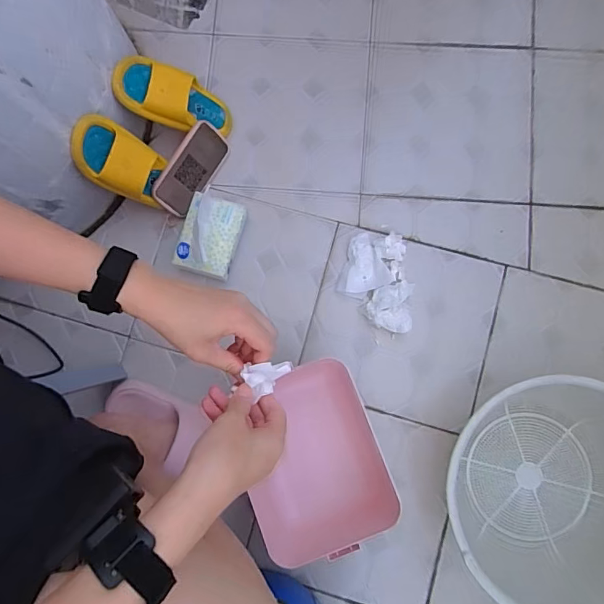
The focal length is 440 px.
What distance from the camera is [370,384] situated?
0.751 meters

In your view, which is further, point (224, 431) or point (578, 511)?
point (578, 511)

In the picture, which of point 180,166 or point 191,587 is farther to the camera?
point 180,166

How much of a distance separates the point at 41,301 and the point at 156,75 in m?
0.432

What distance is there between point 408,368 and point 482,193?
1.134 feet

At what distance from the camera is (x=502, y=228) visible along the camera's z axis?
788 millimetres

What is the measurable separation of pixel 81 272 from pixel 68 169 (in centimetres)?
37.3

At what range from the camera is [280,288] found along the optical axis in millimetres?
786

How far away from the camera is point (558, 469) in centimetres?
72.0

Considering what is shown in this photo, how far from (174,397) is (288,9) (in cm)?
76.5

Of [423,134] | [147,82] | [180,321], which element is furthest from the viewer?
[423,134]

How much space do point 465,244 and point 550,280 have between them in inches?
6.24

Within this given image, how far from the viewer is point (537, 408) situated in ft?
2.418

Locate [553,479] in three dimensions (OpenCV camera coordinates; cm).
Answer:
(41.0, 28.9, 71.9)

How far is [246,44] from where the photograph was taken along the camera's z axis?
84.8 cm

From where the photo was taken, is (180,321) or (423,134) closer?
(180,321)

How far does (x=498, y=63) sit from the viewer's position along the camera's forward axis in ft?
2.753

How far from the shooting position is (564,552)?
694 mm

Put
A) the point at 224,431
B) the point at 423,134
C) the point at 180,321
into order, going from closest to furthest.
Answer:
the point at 224,431
the point at 180,321
the point at 423,134

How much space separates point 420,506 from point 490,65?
2.657 feet

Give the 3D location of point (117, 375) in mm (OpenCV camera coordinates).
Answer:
(-308, 122, 738)

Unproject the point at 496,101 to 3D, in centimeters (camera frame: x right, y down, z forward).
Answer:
(36.3, -37.4, 82.5)

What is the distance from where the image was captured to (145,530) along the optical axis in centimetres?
28.4
